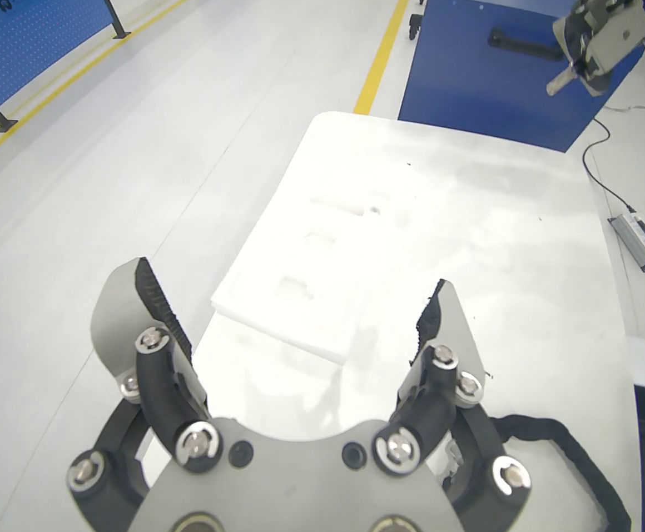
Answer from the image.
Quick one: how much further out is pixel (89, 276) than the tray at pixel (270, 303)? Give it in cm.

70.1 cm

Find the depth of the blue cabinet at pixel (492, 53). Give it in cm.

52.5 cm

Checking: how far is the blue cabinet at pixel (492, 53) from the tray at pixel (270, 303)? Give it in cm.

65.1 cm

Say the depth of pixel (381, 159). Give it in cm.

56.4 cm

